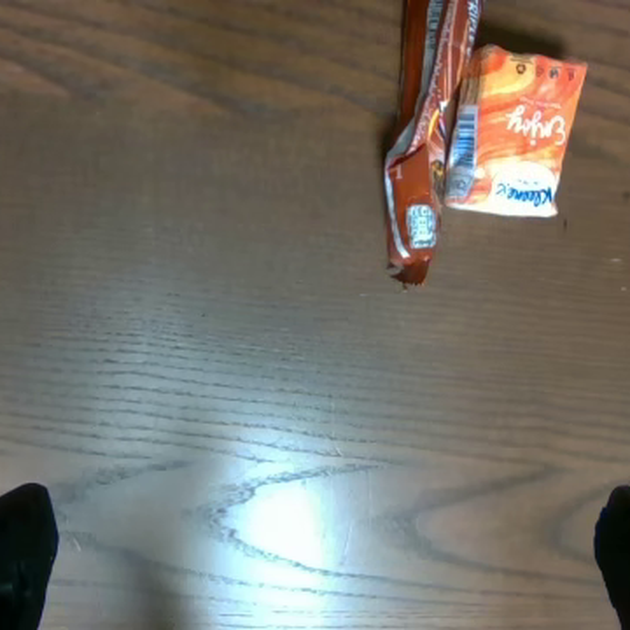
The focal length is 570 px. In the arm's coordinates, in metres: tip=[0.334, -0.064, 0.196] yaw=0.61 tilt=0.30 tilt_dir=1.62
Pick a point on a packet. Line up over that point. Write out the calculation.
Packet: pixel (520, 93)
Going straight down, the gripper lands at: (259, 301)
Error right in the picture ~ 0.118 m
Error up in the picture ~ 0.101 m
Picture right, in the arm's axes = (cos(yaw), sin(yaw)) = (cos(0.61), sin(0.61)) = (0.820, 0.573)
Picture up, in the arm's axes = (-sin(yaw), cos(yaw)) = (-0.573, 0.820)
Move = error right * picture right + error up * picture up = 0.118 * (0.820, 0.573) + 0.101 * (-0.573, 0.820) = (0.039, 0.150) m
Target = tip + move = (0.334, -0.064) + (0.039, 0.150) = (0.373, 0.086) m
Length of the move = sqrt(0.039**2 + 0.150**2) = 0.155 m
Already lined up (within 0.02 m)? 0.155 >= 0.02, so no
